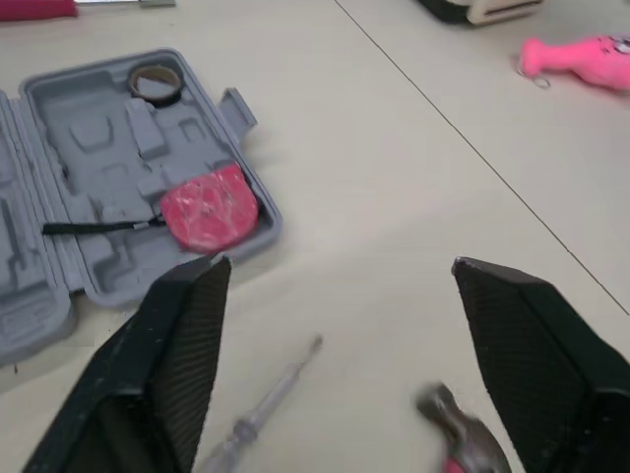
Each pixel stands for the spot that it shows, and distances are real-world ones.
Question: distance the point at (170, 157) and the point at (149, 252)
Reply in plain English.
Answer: Close to 0.076 metres.

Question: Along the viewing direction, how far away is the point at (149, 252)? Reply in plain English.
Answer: Maybe 0.242 metres.

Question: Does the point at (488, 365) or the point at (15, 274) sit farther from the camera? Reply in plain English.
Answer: The more distant is the point at (15, 274).

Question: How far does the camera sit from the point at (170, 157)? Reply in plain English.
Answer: Roughly 0.276 metres from the viewpoint.

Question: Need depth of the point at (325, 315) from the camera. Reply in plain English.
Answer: Roughly 0.245 metres from the viewpoint.

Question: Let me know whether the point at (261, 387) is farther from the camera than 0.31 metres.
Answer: No

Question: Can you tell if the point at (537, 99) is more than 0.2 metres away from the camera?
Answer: Yes

